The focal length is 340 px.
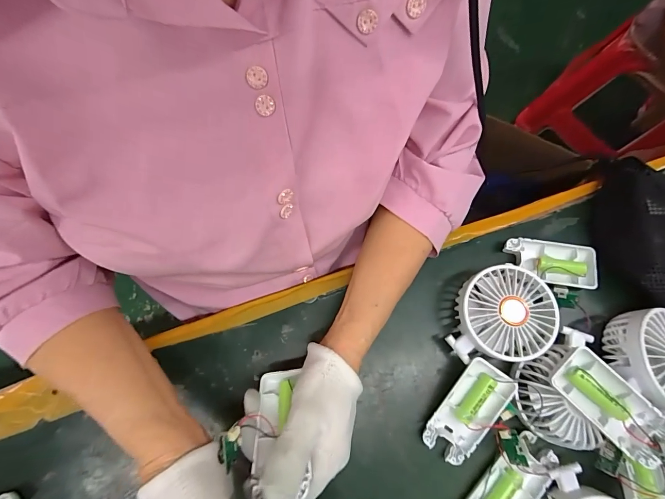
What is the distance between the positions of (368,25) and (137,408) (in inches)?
11.74

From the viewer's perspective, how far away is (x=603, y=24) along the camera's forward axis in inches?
60.97

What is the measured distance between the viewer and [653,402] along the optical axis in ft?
0.94

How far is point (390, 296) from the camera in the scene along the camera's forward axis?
0.989 ft

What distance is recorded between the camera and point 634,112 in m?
1.15

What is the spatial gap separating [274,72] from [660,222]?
383mm

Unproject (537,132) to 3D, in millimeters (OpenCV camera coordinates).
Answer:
(655, -373, 1084)

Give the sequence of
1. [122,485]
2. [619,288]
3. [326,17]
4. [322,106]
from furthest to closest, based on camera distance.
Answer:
[619,288]
[122,485]
[322,106]
[326,17]

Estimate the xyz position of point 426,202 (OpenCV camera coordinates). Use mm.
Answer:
(88, -44, 317)

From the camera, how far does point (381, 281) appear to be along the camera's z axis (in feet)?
0.99

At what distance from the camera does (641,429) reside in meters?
0.27

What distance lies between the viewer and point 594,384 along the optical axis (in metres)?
0.28

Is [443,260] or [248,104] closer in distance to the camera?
[248,104]

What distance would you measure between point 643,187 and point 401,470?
36.9 cm

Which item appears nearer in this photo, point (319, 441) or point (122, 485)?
point (319, 441)

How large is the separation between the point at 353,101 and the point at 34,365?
30.7cm

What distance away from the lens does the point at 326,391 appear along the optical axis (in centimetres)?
25.4

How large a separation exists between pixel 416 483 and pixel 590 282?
0.27 metres

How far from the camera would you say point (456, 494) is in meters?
0.31

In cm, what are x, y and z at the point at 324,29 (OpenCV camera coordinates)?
(-0.5, -13.5, 20.8)

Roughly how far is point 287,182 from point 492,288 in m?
0.22

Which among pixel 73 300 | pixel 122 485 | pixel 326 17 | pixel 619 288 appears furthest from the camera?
pixel 619 288
